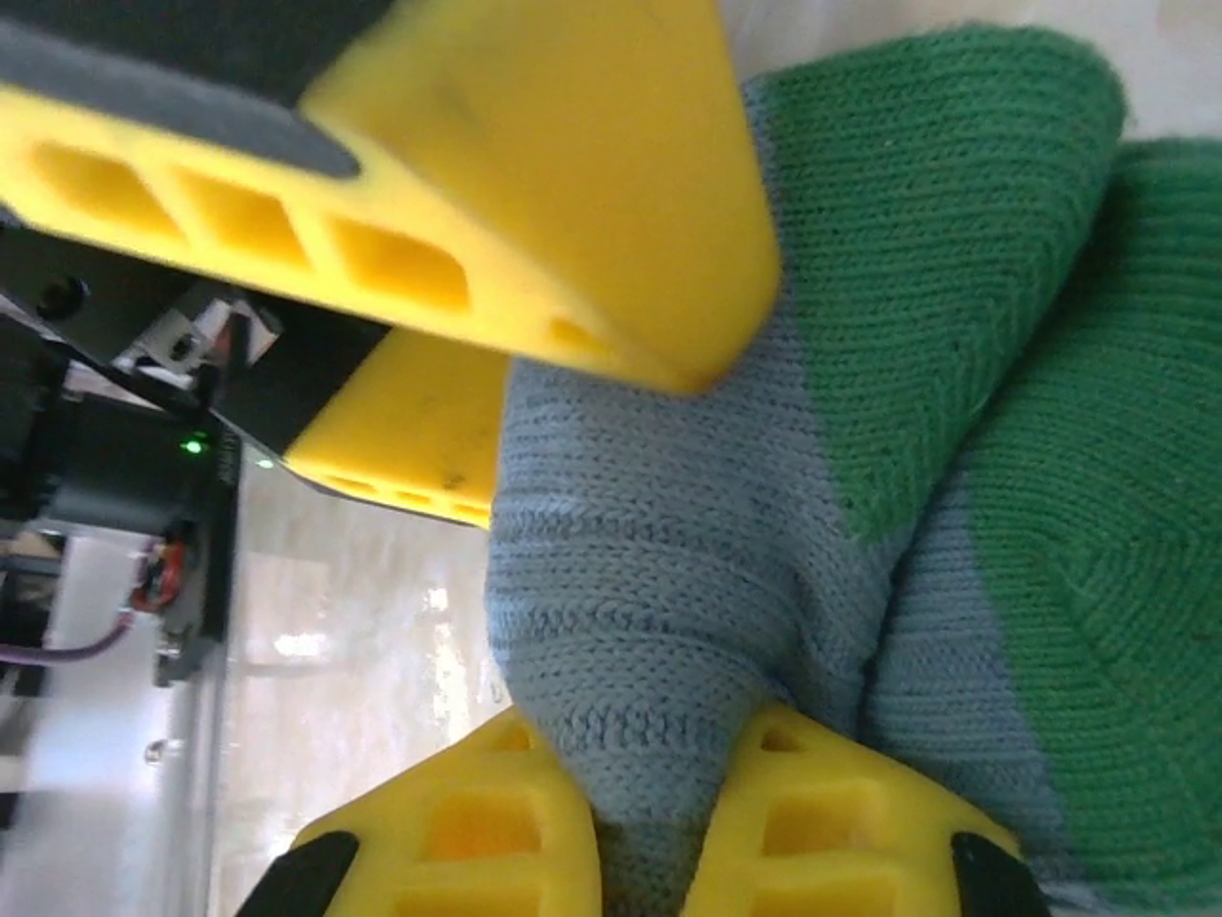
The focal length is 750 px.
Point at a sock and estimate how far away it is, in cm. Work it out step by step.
Location: (697, 553)
Opposite edges: (576, 778), (926, 37)
Size in the image = sqrt((926 - 576)^2 + (778 - 37)^2) = 820 px
True size: about 7.5 cm
Depth = focal length * true size / size in the image = 750 * 7.5 / 820 = 6.9 cm
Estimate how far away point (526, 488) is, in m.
0.08
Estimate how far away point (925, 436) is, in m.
0.07
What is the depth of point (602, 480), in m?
0.07
